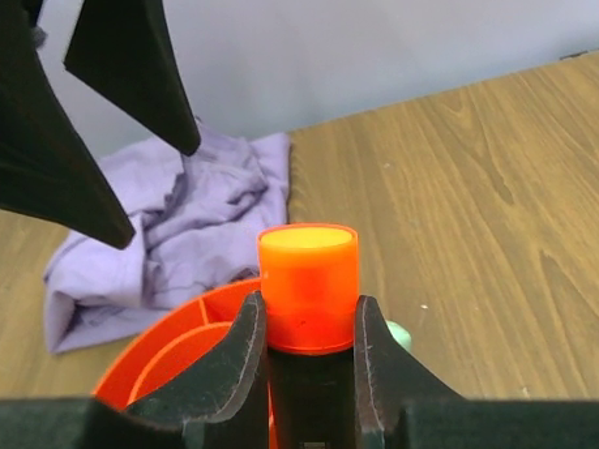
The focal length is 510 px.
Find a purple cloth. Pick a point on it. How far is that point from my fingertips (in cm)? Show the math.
Where the fingertips would meet: pixel (318, 308), depth: about 14.9 cm
Purple cloth: pixel (200, 208), depth: about 42.4 cm
Ahead = object depth - fingertip depth = 42.4 - 14.9 = 27.5 cm
Right of the fingertips: about -10.9 cm
Down from the fingertips: about -4.6 cm
Straight-line distance = sqrt(ahead^2 + right^2 + down^2) = sqrt(27.5^2 + (-10.9)^2 + (-4.6)^2) = 29.9 cm
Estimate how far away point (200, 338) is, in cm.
21.3
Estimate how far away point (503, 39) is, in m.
0.528
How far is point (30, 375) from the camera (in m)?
0.381
